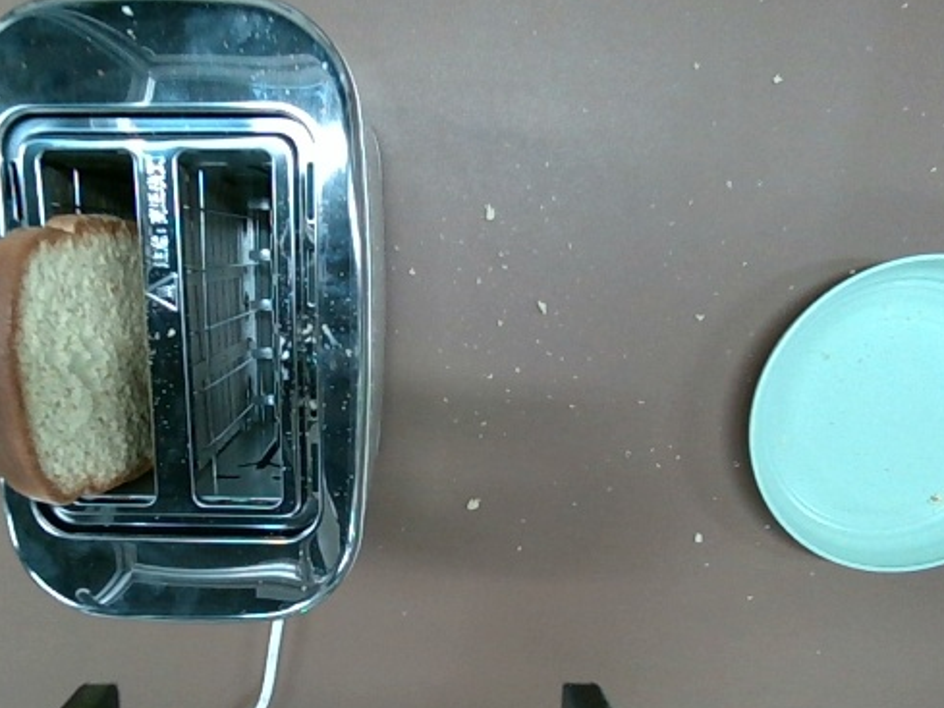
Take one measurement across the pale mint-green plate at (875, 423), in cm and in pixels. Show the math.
Physical size ≈ 19.4 cm
Edges: (875, 267), (875, 570)
Size in the image = 570 - 267 = 303 px
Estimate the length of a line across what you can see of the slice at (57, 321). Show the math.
Physical size ≈ 10.2 cm
Edges: (53, 219), (66, 502)
Size in the image = √((66 - 53)² + (502 - 219)²) = 283 px
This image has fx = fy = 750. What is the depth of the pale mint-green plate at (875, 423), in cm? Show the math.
Distance from the camera = focal length · physical size / size in the image = 750 · 19.4 / 303 = 48.0 cm
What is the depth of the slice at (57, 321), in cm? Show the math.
Distance from the camera = focal length · physical size / size in the image = 750 · 10.2 / 283 = 27.0 cm
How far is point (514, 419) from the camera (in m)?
0.477
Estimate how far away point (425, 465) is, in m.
0.486
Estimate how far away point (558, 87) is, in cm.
43.2
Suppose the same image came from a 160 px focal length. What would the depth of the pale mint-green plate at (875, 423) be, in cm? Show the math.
Distance from the camera = focal length · physical size / size in the image = 160 · 19.4 / 303 = 10.2 cm
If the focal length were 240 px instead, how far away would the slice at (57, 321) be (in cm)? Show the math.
Distance from the camera = focal length · physical size / size in the image = 240 · 10.2 / 283 = 8.7 cm
